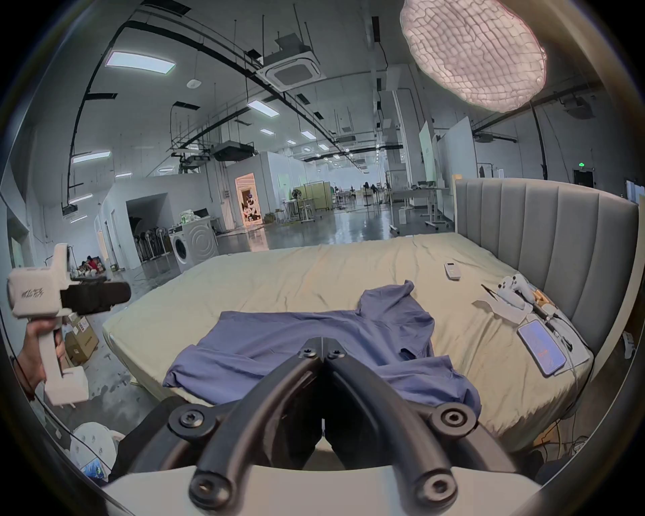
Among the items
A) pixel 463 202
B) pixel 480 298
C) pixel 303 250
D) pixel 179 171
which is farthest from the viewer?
pixel 179 171

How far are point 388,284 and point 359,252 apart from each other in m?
0.444

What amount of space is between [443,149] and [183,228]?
4856mm

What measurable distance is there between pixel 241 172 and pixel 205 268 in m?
7.475

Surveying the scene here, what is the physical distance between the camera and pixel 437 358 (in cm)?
29.3

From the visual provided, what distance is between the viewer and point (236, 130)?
613.3 cm

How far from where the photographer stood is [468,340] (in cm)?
32.6

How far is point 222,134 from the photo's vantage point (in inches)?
242.76

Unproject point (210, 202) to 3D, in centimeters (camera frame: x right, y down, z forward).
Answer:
(-495.2, -244.5, 725.2)

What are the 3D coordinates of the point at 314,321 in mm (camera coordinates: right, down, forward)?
(-22, 177, 510)

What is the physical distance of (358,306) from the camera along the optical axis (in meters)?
0.555

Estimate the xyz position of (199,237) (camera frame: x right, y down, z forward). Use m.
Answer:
(-1.967, -0.337, 2.613)

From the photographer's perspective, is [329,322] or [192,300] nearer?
[329,322]

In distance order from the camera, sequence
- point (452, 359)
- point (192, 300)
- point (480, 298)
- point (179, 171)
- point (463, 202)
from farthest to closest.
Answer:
point (179, 171) → point (463, 202) → point (192, 300) → point (480, 298) → point (452, 359)

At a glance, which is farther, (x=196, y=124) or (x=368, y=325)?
(x=196, y=124)

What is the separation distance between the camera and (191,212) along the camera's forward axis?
105.84 inches

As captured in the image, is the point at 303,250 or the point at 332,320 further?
the point at 303,250

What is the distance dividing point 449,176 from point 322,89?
5.734 metres

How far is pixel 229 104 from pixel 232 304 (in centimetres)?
770.4

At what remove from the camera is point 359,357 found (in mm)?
364

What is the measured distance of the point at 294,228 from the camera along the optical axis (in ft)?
17.979

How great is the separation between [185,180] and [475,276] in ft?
29.568

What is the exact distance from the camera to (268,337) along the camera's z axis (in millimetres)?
464
